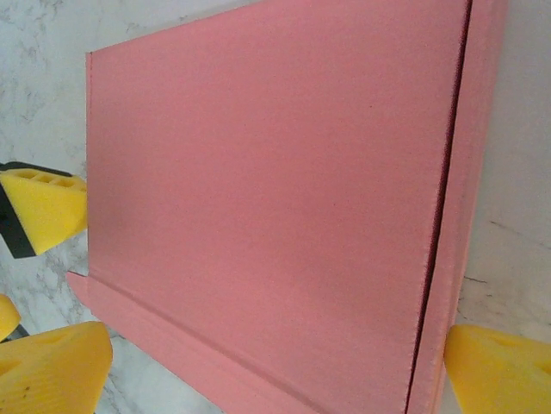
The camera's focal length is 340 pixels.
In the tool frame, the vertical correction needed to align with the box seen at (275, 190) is 3 centimetres up.
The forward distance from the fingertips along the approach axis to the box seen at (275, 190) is 4 centimetres.
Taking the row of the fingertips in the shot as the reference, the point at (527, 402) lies below it.
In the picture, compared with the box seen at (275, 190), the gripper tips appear lower.
